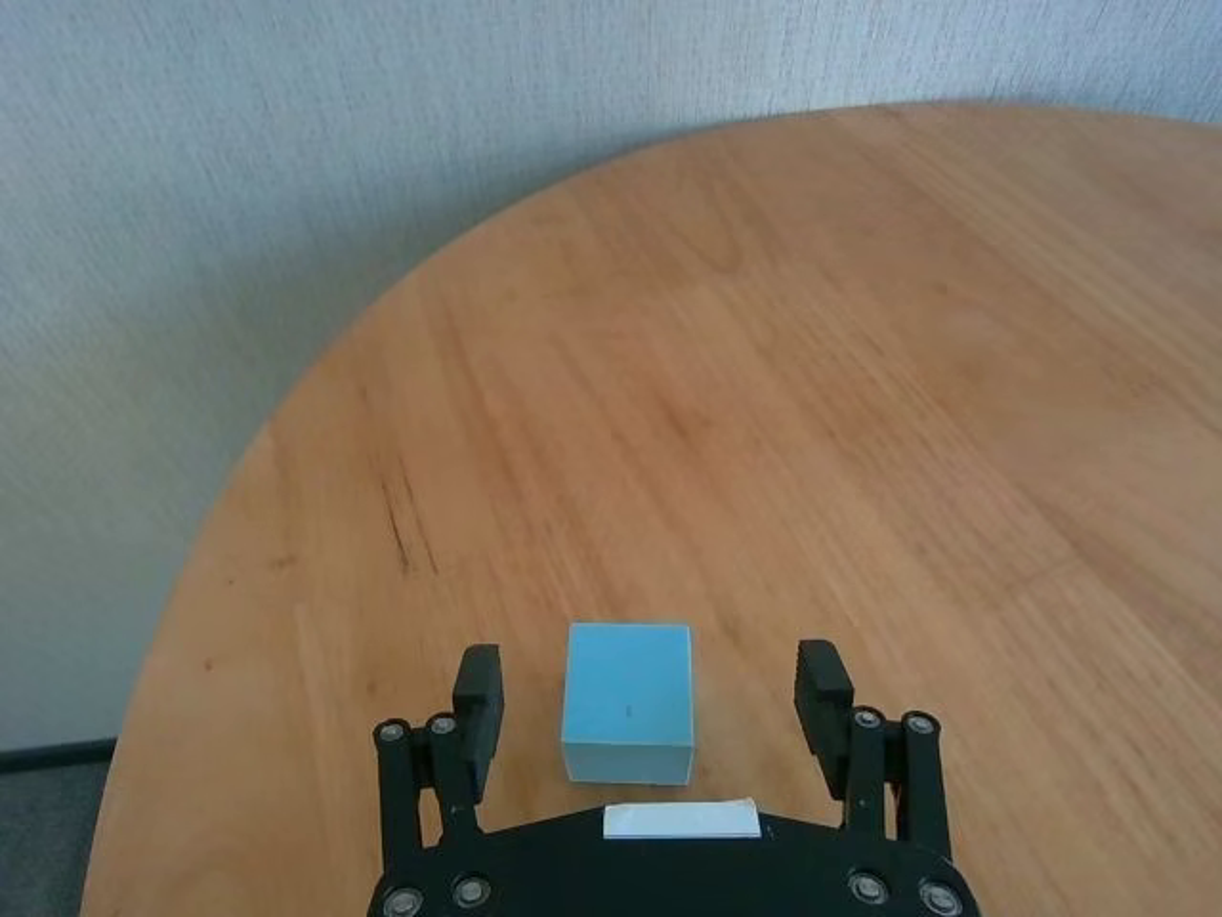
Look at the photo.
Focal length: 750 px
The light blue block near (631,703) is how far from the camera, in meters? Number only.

0.172

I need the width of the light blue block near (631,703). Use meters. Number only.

0.030

